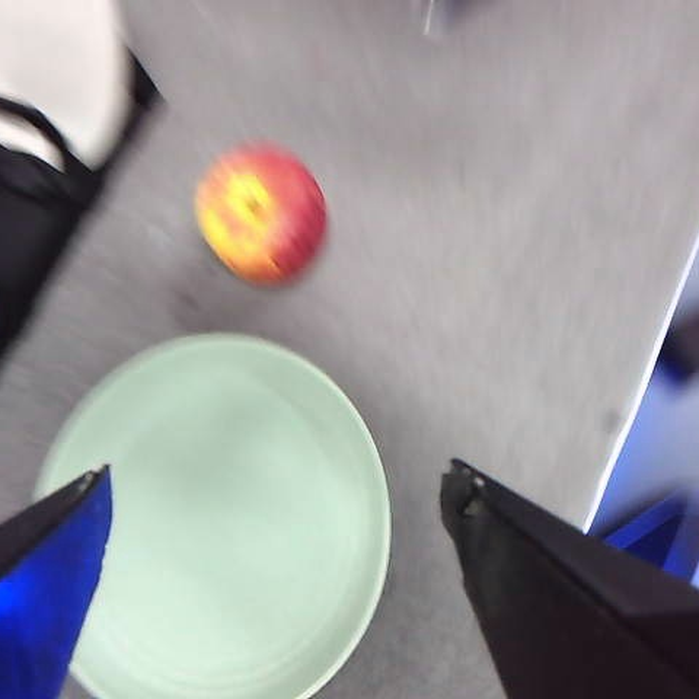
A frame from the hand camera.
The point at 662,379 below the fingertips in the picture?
No

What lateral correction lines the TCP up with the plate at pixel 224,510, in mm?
Left 30 mm

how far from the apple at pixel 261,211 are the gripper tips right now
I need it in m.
Approx. 0.25 m

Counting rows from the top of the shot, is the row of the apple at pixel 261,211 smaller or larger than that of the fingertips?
Smaller

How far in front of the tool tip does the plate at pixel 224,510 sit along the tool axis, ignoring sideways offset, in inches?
Approx. 8 in

